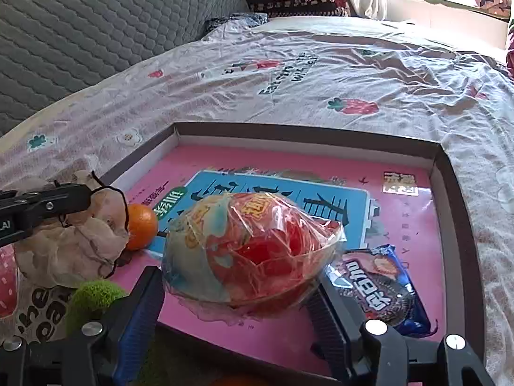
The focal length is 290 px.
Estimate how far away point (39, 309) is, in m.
0.175
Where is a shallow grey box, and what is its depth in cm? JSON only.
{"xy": [456, 197], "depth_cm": 16.8}
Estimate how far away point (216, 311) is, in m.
0.092
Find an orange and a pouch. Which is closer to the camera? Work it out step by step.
Orange: at (142, 227), depth ≈ 20.6 cm
Pouch: at (73, 248), depth ≈ 15.1 cm
Comparison: 15.1 < 20.6
Answer: pouch
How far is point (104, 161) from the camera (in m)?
0.343
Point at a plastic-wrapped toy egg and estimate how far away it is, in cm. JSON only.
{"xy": [252, 248], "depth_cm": 8.9}
